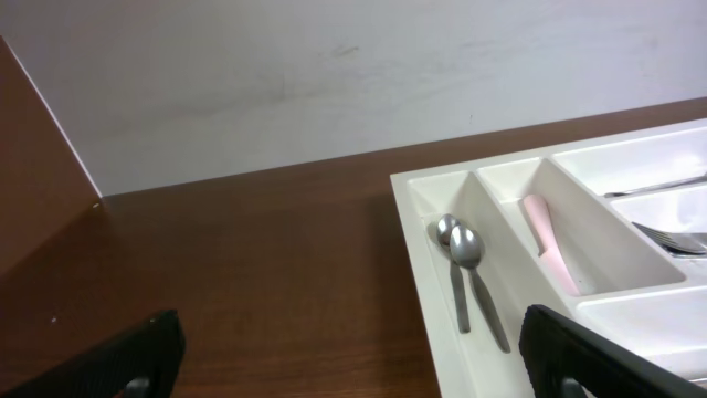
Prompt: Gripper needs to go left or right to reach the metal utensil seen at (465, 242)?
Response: right

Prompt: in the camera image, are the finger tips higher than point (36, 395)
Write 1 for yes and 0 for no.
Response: 1

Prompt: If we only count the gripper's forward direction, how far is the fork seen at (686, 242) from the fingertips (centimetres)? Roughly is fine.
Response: ~19 cm

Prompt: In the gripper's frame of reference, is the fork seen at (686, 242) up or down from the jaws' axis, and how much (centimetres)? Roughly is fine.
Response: down by 10 cm

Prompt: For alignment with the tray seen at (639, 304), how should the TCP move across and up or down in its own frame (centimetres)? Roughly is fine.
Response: right by 18 cm / down by 9 cm

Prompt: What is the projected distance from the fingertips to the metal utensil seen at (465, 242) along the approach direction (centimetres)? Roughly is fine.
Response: ~22 cm

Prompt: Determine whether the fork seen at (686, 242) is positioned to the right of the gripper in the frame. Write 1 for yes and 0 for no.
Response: 1

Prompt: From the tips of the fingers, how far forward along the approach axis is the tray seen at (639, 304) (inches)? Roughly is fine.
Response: ~4 in

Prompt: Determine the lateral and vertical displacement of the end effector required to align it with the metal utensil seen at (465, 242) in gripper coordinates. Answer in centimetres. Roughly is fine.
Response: right by 11 cm / down by 12 cm

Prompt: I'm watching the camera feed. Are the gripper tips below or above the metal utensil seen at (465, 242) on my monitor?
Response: below

